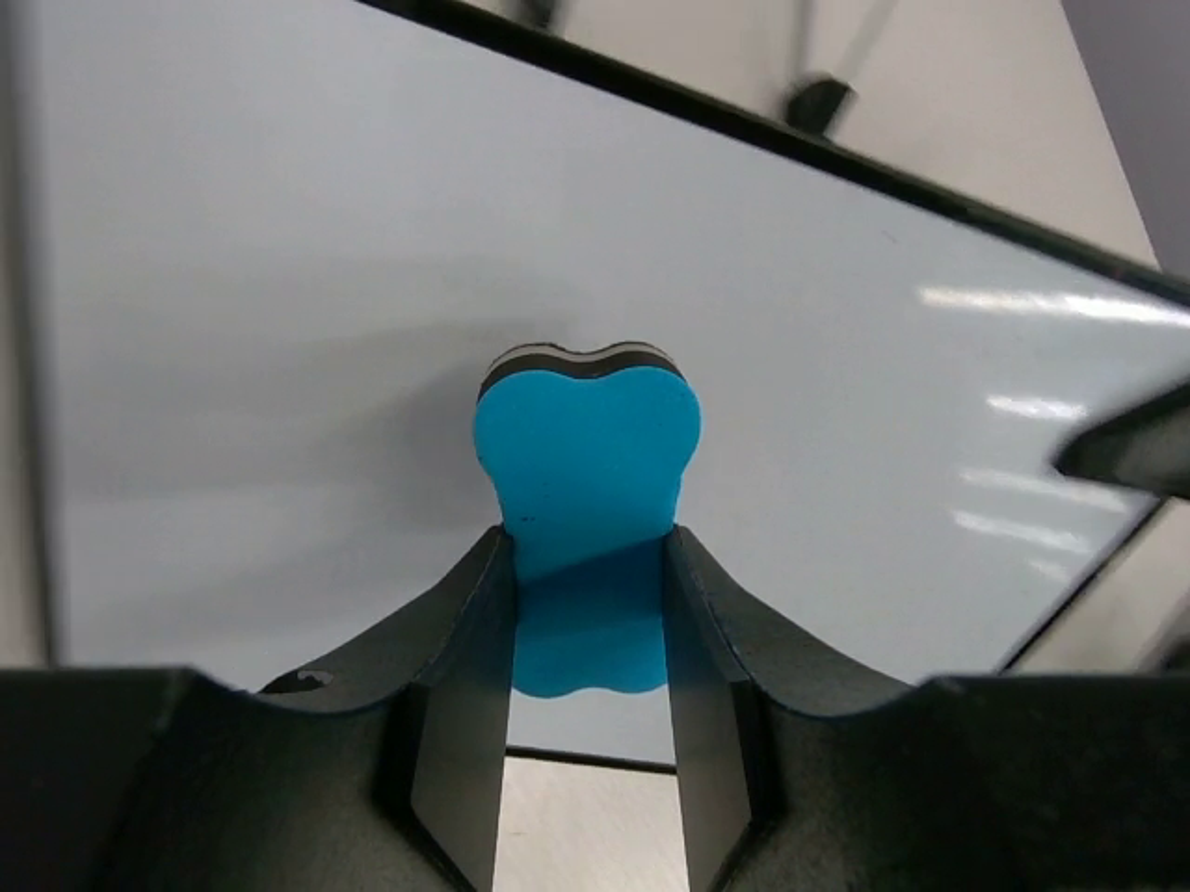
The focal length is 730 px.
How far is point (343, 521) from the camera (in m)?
0.229
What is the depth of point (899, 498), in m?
0.220
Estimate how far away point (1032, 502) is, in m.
0.217
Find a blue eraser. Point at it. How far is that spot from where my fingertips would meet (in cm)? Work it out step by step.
Where the fingertips would meet: pixel (590, 542), depth ≈ 14.9 cm
Blue eraser: pixel (584, 435), depth ≈ 12.4 cm
Ahead = object depth - fingertip depth = 12.4 - 14.9 = -2.5 cm
Right of the fingertips ≈ -0.1 cm
Down from the fingertips ≈ -2.1 cm
Distance = √(ahead² + right² + down²) = √((-2.5)² + (-0.1)² + (-2.1)²) = 3.3 cm
